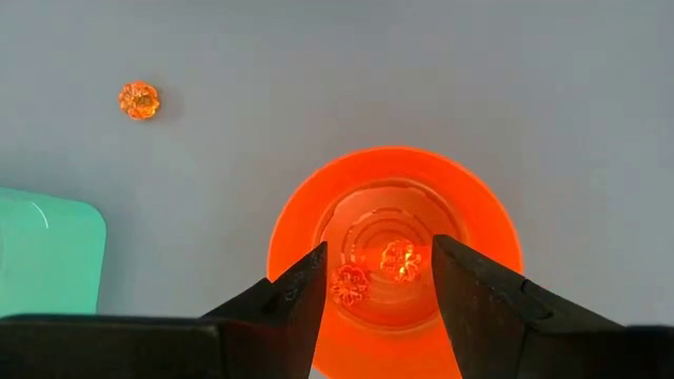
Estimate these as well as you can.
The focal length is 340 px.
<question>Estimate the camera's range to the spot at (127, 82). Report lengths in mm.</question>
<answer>That's 220 mm.</answer>
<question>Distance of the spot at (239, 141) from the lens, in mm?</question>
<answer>About 212 mm.</answer>
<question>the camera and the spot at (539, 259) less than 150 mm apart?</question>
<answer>no</answer>
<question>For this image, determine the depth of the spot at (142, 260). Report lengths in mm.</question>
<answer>Depth: 222 mm.</answer>
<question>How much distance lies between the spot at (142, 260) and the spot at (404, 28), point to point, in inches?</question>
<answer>Just about 8.6 in.</answer>
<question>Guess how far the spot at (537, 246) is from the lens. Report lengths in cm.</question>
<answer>It's roughly 19.4 cm from the lens.</answer>
